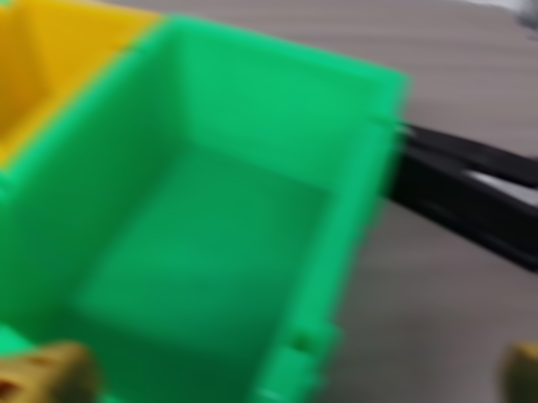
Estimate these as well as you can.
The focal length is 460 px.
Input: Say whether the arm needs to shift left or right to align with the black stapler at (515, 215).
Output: It's right for the black stapler at (515, 215).
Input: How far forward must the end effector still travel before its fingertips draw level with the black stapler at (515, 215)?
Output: 111 mm or so.
